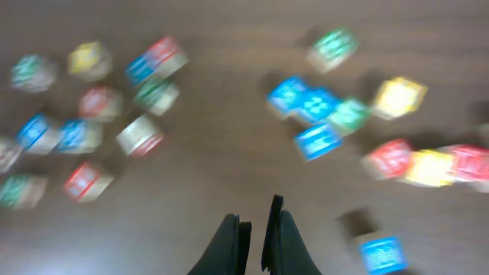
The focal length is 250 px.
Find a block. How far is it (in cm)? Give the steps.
Position in the image: (318, 140)
Opposite edges: (299, 150), (335, 132)
Size in pixels = sqrt((335 - 299)**2 + (150 - 132)**2) = 40 px
Physical size ~ 4.2 cm
Depth = focal length * physical size / size in pixels = 250 * 4.2 / 40 = 26.2 cm
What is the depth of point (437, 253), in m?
0.258
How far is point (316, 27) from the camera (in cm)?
32.2
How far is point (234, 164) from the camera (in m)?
0.306
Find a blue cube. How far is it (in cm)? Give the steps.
Position in the image: (286, 96)
Opposite edges: (274, 108), (304, 82)
Size in pixels = sqrt((304 - 274)**2 + (108 - 82)**2) = 40 px
Physical size ~ 4.3 cm
Depth = focal length * physical size / size in pixels = 250 * 4.3 / 40 = 26.9 cm
